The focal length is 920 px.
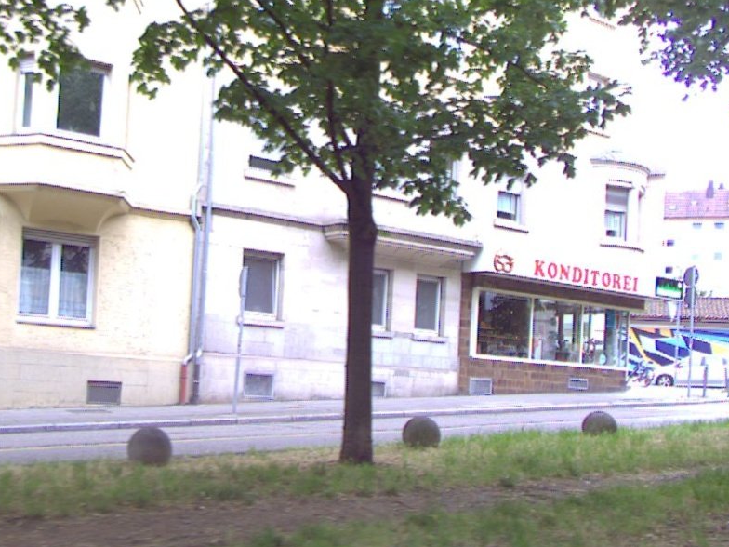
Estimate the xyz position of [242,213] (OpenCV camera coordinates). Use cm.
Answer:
(-286, -136, 2130)

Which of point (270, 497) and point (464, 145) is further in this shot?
point (464, 145)

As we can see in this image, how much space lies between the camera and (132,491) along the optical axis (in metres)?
7.08

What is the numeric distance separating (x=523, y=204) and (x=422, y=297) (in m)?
4.62

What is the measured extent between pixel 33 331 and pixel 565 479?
12.1 m

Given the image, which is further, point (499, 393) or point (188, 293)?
point (499, 393)

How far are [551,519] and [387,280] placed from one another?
57.3ft

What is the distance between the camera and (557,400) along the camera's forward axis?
964 inches

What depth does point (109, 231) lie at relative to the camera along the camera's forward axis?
19.0m

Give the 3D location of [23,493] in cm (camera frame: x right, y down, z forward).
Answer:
(-271, 168, 691)

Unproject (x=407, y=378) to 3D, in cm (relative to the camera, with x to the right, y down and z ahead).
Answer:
(108, 264, 2448)

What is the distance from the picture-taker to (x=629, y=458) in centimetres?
1057

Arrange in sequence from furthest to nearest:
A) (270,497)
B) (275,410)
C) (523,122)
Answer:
(275,410) > (523,122) > (270,497)

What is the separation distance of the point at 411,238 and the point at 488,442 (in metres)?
13.2

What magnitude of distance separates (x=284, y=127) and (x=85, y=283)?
10670 millimetres

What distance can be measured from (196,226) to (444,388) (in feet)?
27.8

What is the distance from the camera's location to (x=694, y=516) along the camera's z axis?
734cm

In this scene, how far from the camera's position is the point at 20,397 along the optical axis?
17541 millimetres

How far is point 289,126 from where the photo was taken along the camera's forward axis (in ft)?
33.0

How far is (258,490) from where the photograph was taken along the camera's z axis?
7686mm

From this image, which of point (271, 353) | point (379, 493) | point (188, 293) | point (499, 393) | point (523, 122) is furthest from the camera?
point (499, 393)

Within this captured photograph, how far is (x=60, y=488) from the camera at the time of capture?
729 centimetres
